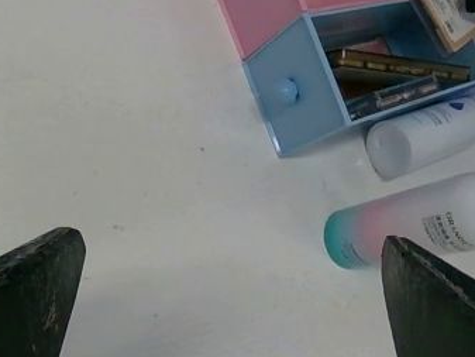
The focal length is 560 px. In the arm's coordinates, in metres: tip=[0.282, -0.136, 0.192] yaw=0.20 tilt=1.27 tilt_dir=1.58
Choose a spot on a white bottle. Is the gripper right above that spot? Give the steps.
White bottle: at (468, 212)
Spot straight below the gripper: (63, 306)
Gap right in the picture ≈ 0.178 m
Gap up in the picture ≈ 0.051 m
Picture right, in the arm's axes = (cos(yaw), sin(yaw)) = (cos(0.20), sin(0.20)) = (0.980, 0.199)
Picture up, in the arm's axes = (-sin(yaw), cos(yaw)) = (-0.199, 0.980)
Move = gap right * picture right + gap up * picture up = 0.178 * (0.980, 0.199) + 0.051 * (-0.199, 0.980) = (0.164, 0.085) m
New position = tip + move = (0.282, -0.136) + (0.164, 0.085) = (0.446, -0.051) m
Length of the move = sqrt(0.164^2 + 0.085^2) = 0.185 m
Lined up (within 0.02 m)? 0.185 >= 0.02, so no
